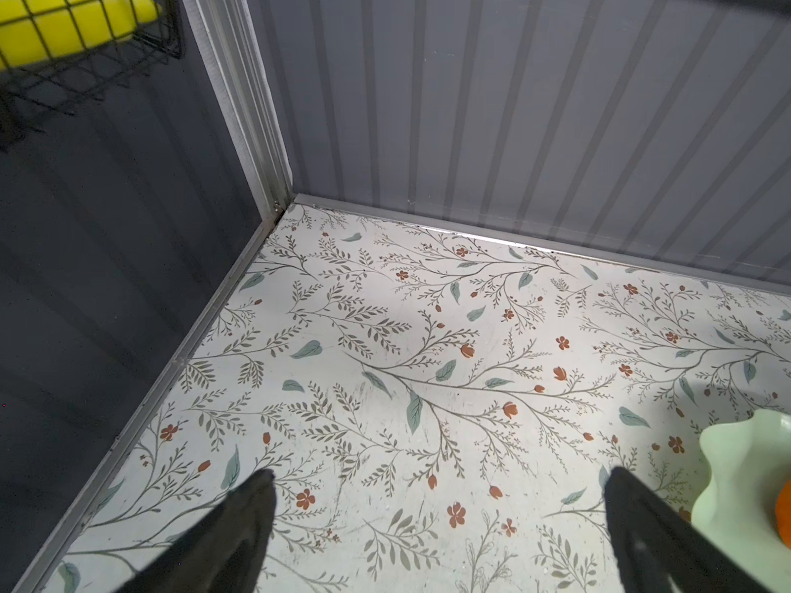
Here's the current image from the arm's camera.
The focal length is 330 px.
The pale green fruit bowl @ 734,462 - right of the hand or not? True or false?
True
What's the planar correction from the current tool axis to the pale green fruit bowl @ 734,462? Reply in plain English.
To center the pale green fruit bowl @ 734,462 on the tool axis, the gripper moves 26.9 centimetres to the right and 17.3 centimetres down.
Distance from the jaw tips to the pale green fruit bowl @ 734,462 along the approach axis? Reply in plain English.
Along the tool axis, the pale green fruit bowl @ 734,462 sits beyond the tool tip by 14.1 centimetres.
